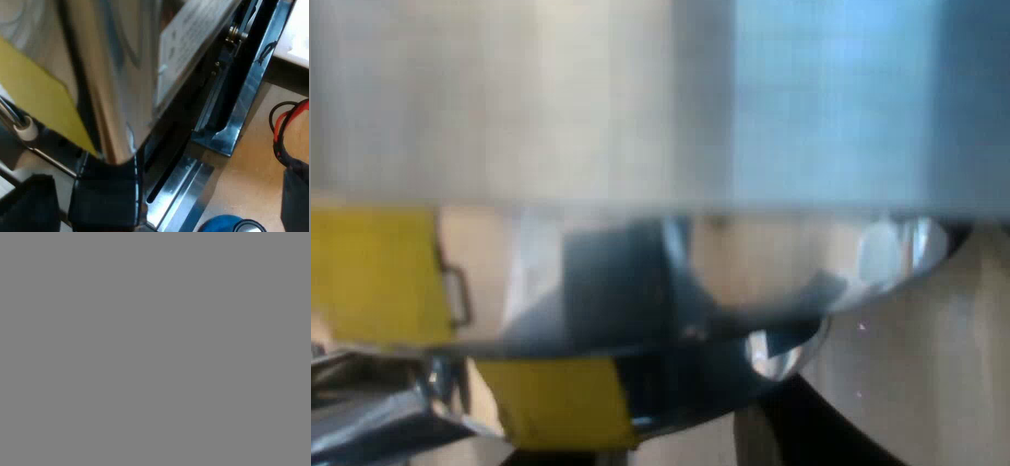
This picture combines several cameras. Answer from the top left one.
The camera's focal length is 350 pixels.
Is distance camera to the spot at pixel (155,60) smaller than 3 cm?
Nope.
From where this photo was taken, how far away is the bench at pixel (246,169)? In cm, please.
Approx. 31.9 cm.
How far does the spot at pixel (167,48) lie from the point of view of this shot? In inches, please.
Approx. 2.7 in.
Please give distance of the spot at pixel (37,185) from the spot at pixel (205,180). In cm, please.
Approx. 17.3 cm.
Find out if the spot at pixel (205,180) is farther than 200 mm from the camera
Yep.
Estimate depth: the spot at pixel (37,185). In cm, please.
Approx. 10.6 cm.
